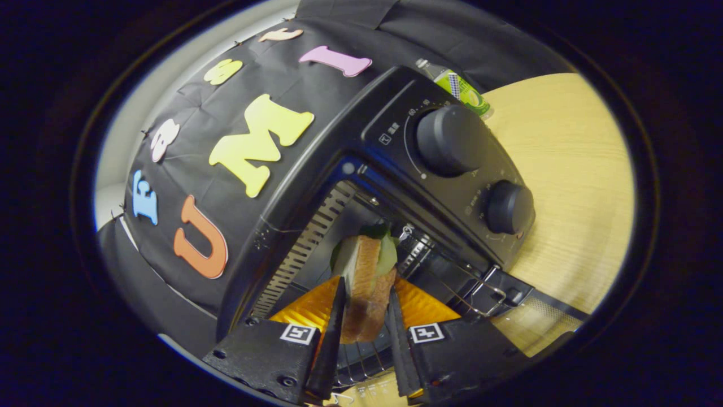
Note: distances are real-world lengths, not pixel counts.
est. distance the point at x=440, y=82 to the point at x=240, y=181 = 612mm
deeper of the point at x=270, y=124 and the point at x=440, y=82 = The point at x=270, y=124
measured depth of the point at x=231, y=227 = 481mm
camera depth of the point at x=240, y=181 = 487mm
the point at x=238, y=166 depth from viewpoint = 487mm
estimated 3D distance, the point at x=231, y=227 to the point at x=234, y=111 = 517mm
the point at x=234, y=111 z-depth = 475mm
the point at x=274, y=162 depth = 497mm
